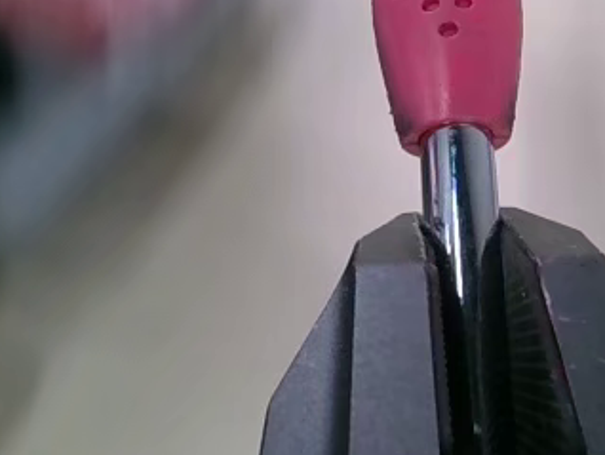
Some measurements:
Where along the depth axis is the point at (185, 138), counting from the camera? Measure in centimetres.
16.9 cm from the camera.
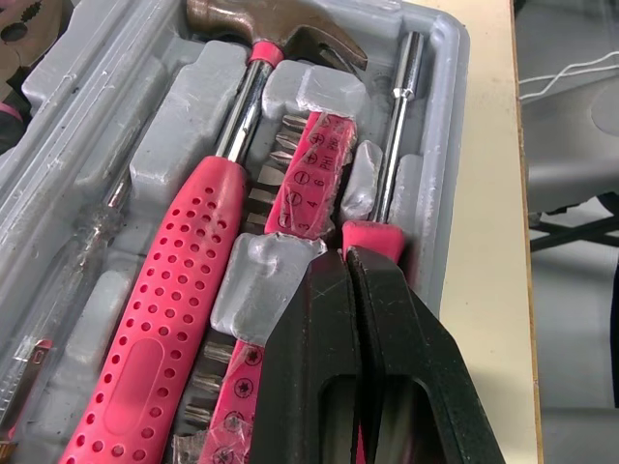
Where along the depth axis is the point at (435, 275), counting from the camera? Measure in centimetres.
11.0 cm from the camera.
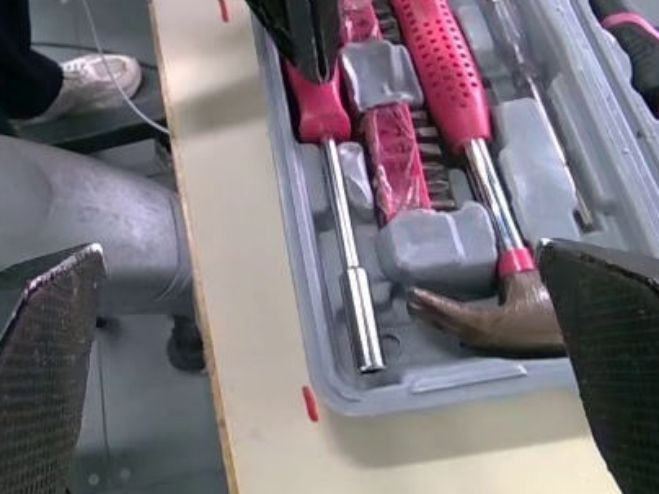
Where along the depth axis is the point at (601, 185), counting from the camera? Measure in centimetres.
22.0 cm from the camera.
